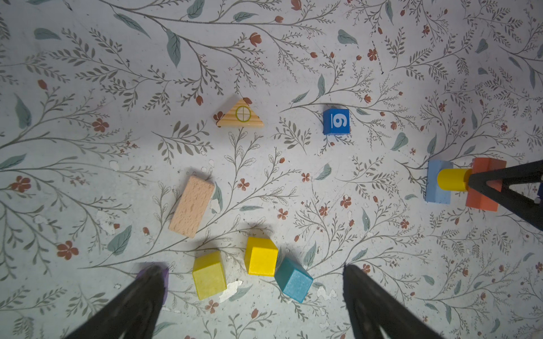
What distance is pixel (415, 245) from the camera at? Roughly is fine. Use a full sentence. Pixel (415, 245) lies at roughly 29 cm from the camera.
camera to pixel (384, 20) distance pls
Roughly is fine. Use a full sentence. The estimated depth of pixel (384, 20) from the camera is 28 cm.
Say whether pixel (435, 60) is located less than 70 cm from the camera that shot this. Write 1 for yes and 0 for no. 1
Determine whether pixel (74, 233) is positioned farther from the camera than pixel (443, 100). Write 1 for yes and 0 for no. 0
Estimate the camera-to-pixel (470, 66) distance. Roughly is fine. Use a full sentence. The distance from the camera to pixel (470, 66) is 31 cm.
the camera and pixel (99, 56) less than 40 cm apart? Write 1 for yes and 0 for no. 1
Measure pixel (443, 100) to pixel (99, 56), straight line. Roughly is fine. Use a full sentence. The distance of pixel (443, 100) from pixel (99, 56) is about 48 cm.
